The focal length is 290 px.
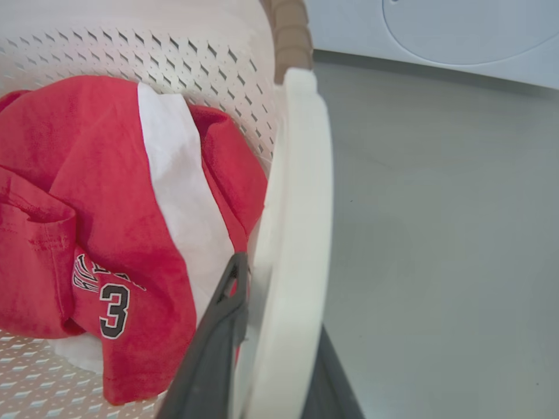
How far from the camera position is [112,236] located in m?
0.147

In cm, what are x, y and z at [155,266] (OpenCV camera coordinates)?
(-6.7, 3.1, 14.7)

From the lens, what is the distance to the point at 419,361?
19.6 cm

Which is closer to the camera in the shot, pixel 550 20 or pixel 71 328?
pixel 71 328

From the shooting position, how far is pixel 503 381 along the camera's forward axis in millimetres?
185

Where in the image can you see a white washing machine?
[464,35]

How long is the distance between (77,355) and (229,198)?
0.137 meters

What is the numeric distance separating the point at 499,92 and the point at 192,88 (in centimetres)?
23.6

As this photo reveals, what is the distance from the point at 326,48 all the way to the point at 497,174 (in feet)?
0.572

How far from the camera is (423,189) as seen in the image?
229mm

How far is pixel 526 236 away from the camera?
0.679 ft

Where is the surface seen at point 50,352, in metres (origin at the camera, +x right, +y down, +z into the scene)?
(-0.144, 0.089, 0.157)

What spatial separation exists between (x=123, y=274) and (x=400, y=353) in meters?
0.192

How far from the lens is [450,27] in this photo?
0.227m

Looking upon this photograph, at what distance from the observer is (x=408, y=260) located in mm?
216

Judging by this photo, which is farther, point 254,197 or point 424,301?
point 424,301

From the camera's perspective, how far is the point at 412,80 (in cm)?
25.5
